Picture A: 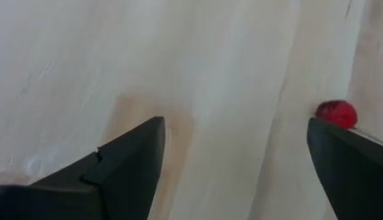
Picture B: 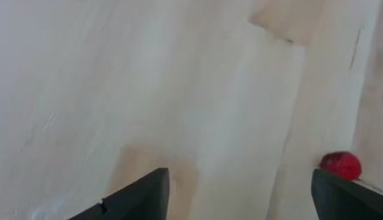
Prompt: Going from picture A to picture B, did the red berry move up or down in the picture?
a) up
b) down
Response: b) down

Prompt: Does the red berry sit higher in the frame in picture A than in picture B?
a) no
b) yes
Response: b) yes

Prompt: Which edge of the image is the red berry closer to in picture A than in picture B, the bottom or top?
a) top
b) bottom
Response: a) top

